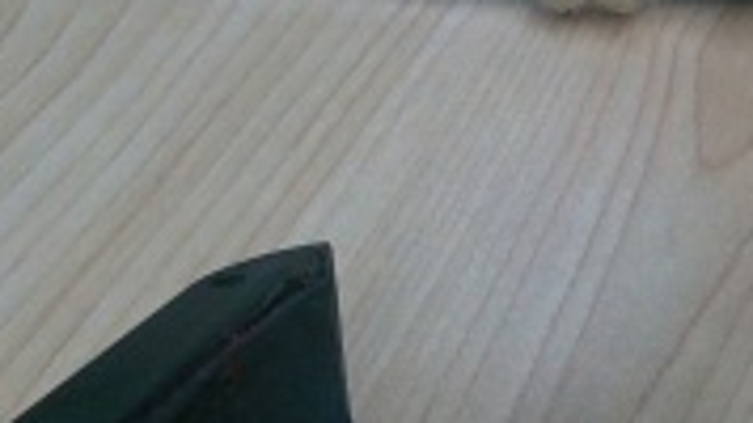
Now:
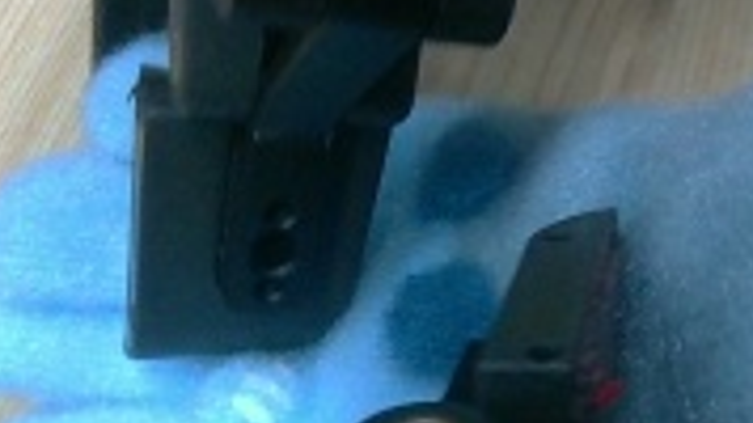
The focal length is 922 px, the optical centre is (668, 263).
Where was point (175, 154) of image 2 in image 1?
moved
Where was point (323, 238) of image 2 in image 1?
moved
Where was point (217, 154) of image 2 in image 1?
moved
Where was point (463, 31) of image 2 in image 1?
moved
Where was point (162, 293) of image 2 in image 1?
moved
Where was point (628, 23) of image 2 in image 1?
out of view
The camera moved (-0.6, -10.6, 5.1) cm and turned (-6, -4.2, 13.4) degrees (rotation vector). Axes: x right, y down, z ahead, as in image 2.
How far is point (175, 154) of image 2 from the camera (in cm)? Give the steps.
Match in image 1: it moved, so can't triangulate
Depth by eye ≈ 8.0 cm
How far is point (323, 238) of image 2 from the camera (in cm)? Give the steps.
Match in image 1: it moved, so can't triangulate
Depth by eye ≈ 9.1 cm
